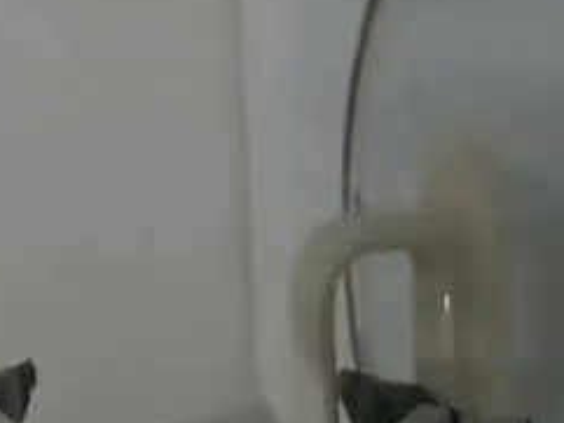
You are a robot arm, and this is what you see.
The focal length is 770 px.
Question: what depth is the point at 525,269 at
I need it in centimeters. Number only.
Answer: 22.0

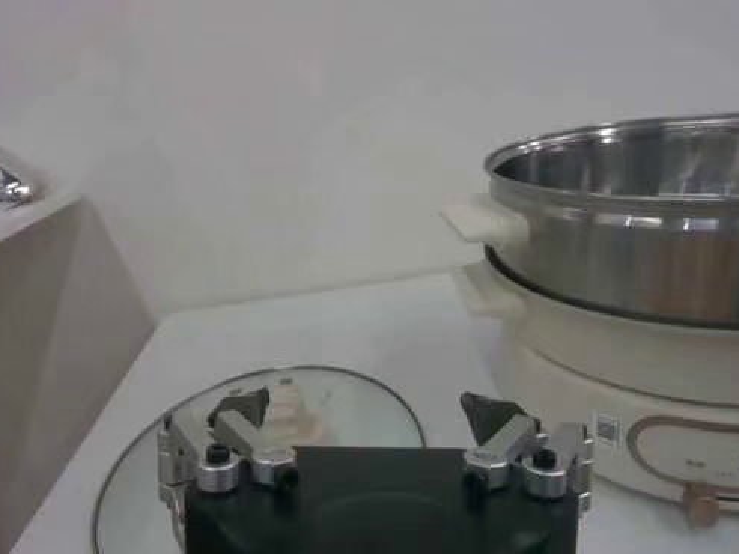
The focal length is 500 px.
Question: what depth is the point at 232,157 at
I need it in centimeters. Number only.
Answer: 67.5

